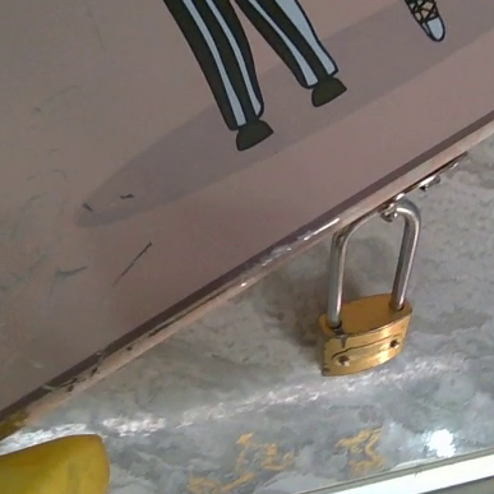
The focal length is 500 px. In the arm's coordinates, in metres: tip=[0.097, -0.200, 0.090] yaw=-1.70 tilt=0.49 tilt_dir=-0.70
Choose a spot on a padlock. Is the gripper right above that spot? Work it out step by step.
Padlock: at (364, 332)
Where the gripper would land: (234, 368)
Offset right in the picture: about 0.041 m
Offset up in the picture: about 0.012 m
Picture right, in the arm's axes = (cos(yaw), sin(yaw)) = (cos(-1.70), sin(-1.70)) = (-0.129, -0.992)
Picture up, in the arm's axes = (-sin(yaw), cos(yaw)) = (0.992, -0.129)
Move = offset right * picture right + offset up * picture up = 0.041 * (-0.129, -0.992) + 0.012 * (0.992, -0.129) = (0.007, -0.042) m
Target = tip + move = (0.097, -0.200) + (0.007, -0.042) = (0.104, -0.242) m
Length of the move = sqrt(0.007^2 + (-0.042)^2) = 0.043 m
Lined up (within 0.02 m)? 0.043 >= 0.02, so no
